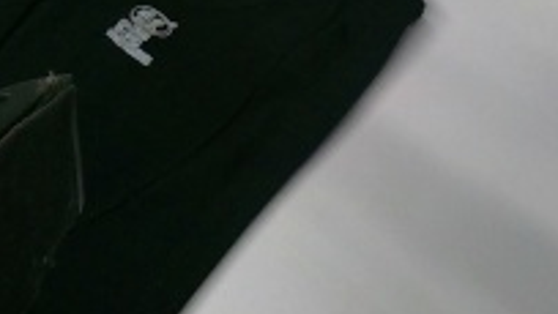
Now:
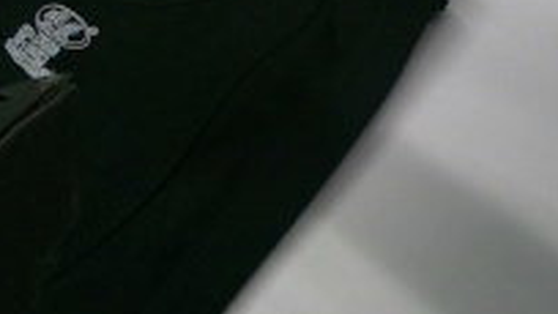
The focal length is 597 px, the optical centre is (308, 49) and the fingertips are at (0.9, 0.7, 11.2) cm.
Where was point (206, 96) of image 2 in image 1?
[254, 70]
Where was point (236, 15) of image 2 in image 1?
[277, 16]
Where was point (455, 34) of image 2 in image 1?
[426, 33]
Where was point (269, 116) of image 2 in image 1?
[297, 85]
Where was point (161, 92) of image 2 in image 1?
[222, 67]
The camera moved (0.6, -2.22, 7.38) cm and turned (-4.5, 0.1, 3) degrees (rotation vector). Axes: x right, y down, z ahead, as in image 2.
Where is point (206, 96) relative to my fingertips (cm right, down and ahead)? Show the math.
Match in image 1: (254, 70)
Lens distortion: small
With the camera's turn undone = (254, 70) rotated by (4.5, -0.1, -3) degrees = (253, 26)
Parallax in y = 26 - 96 = -70 px
Pixels from centre = 26 - 49 = -23 px
Depth = (focal length · move down - pixels from centre · move ahead) / parallax = (597 · (-2.22) - (-23) · 7.38) / (-70) = (-1325.34 - (-169.74)) / (-70) = -1155.6 / (-70) = 16.5 cm
Right of the camera = (x - centre x) · depth / focal length = (206 - 308) · 16.5 / 597 = -2.8 cm
Down from the camera = (y - centre y) · depth / focal length = (96 - 49) · 16.5 / 597 = 1.3 cm
Offset = (right, down, depth) - fingertips = (-2.8, 1.3, 16.5) - (0.9, 0.7, 11.2) = (-3.7, 0.6, 5.3) cm
Is that point where the fingertips would close? no
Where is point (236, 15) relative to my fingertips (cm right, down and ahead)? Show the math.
Match in image 1: (277, 16)
Lens distortion: small
With the camera's turn undone = (277, 16) rotated by (4.5, -0.1, -3) degrees = (273, -30)
Parallax in y = -30 - 15 = -45 px
Pixels from centre = -30 - 49 = -79 px
Depth = (focal length · move down - pixels from centre · move ahead) / parallax = (597 · (-2.22) - (-79) · 7.38) / (-45) = (-1325.34 - (-583.02)) / (-45) = -742.32 / (-45) = 16.5 cm
Right of the camera = (x - centre x) · depth / focal length = (236 - 308) · 16.5 / 597 = -2.0 cm
Down from the camera = (y - centre y) · depth / focal length = (15 - 49) · 16.5 / 597 = -0.9 cm
Offset = (right, down, depth) - fingertips = (-2.0, -0.9, 16.5) - (0.9, 0.7, 11.2) = (-2.9, -1.6, 5.3) cm
Is that point where the fingertips would close? no
